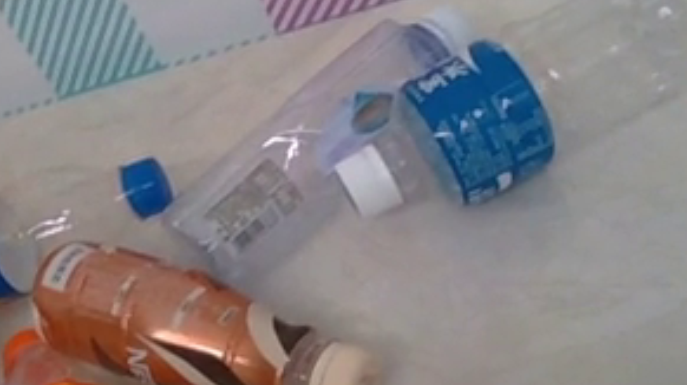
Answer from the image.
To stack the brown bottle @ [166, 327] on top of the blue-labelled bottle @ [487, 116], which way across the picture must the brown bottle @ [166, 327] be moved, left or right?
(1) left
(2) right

(2) right

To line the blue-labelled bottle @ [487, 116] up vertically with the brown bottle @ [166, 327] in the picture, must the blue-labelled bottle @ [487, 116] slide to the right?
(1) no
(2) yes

(1) no

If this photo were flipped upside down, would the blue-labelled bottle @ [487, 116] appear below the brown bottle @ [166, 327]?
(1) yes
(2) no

(1) yes

